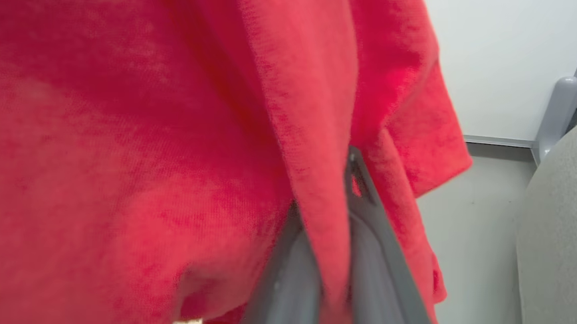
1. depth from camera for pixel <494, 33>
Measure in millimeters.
Estimated at 511 mm.
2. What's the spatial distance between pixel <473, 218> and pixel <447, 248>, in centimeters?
Around 9.5 cm.
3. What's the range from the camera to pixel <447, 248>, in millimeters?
Estimated at 579 mm.
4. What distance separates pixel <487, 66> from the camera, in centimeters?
I'd estimate 55.5 cm.
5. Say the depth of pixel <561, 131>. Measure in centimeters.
Roughly 58.0 cm.
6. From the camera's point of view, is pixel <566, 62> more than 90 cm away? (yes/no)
No.
